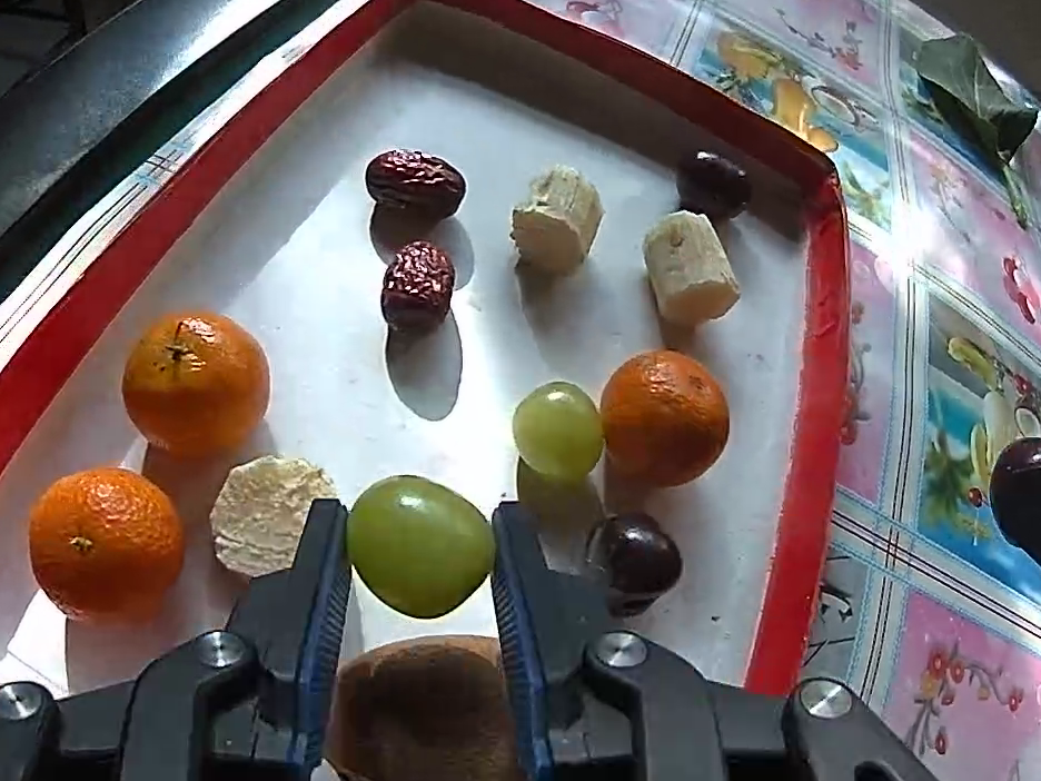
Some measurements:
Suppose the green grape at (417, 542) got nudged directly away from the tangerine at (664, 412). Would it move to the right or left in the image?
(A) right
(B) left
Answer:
(B)
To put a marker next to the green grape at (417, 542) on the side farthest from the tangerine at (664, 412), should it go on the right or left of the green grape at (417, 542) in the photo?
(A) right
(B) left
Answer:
(B)
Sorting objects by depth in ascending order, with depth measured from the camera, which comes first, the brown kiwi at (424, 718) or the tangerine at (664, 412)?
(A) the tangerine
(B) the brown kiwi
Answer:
(B)
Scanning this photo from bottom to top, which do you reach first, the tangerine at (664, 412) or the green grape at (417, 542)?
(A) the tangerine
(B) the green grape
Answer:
(B)
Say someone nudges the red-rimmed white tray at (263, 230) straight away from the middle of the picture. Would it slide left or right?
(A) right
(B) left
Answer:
(B)
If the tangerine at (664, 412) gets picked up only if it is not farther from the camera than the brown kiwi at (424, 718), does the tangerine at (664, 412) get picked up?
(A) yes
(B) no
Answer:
(B)
